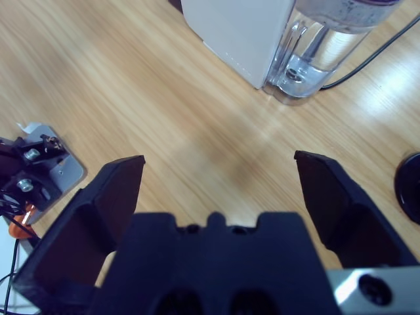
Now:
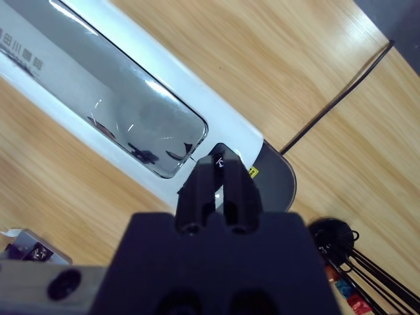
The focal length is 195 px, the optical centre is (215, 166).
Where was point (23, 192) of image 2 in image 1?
[64, 86]
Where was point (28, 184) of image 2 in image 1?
[73, 78]
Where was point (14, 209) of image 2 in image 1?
[45, 103]
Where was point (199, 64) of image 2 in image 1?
out of view
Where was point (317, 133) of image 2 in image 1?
[393, 56]
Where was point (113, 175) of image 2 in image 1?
[165, 77]
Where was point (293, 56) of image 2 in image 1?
out of view
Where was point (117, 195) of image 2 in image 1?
[165, 97]
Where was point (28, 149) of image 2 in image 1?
[87, 46]
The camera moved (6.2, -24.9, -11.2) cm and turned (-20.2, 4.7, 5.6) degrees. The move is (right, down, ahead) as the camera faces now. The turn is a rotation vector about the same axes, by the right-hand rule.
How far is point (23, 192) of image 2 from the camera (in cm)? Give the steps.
In image 1: (64, 86)
Lens distortion: small
Corrected for the turn = (64, 86) rotated by (20.2, -4.7, -5.6) degrees = (-21, -1)
Parallax in y = -1 − 192 = -193 px
Pixels from centre = -1 − 166 = -167 px
Depth = (focal length × move down − pixels from centre × move ahead) ÷ parallax = (195 × (-24.9) − (-167) × (-11.2)) ÷ (-193) = (-4855.5 − 1870.4) ÷ (-193) = -6725.9 ÷ (-193) = 34.8 cm
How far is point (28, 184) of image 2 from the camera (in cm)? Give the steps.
In image 1: (73, 78)
Lens distortion: small
Corrected for the turn = (73, 78) rotated by (20.2, -4.7, -5.6) degrees = (-13, -16)
Parallax in y = -16 − 184 = -200 px
Pixels from centre = -16 − 166 = -182 px
Depth = (focal length × move down − pixels from centre × move ahead) ÷ parallax = (195 × (-24.9) − (-182) × (-11.2)) ÷ (-200) = (-4855.5 − 2038.4) ÷ (-200) = -6893.9 ÷ (-200) = 34.5 cm
